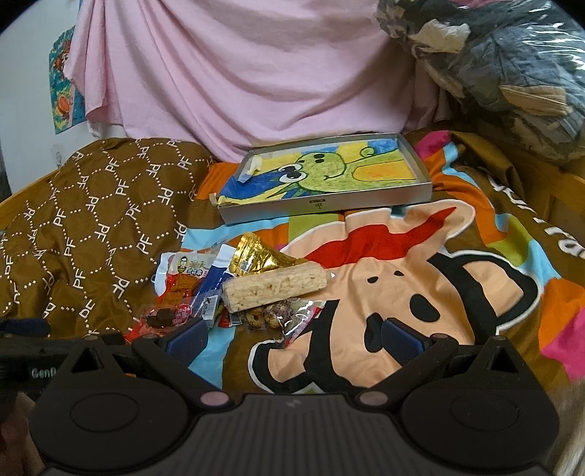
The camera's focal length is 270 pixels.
Give the depth of the surface at (258, 372) relative to the camera.
Approx. 10.2 inches
What's the distance from my viewpoint to the surface at (261, 315)?
Approx. 12.4 inches
How far apart, point to point, are the surface at (261, 315) and the surface at (333, 23)?
Approx. 25.3 inches
Could you check if the surface at (379, 168) is closer to the camera than 48 inches?
Yep
So which is further, the surface at (126, 235) or the surface at (324, 330)?
The surface at (126, 235)
please estimate depth for the surface at (333, 23)
Approx. 18.1 inches
If I'm looking through this camera, how far away is the surface at (224, 256)?
Approx. 14.0 inches
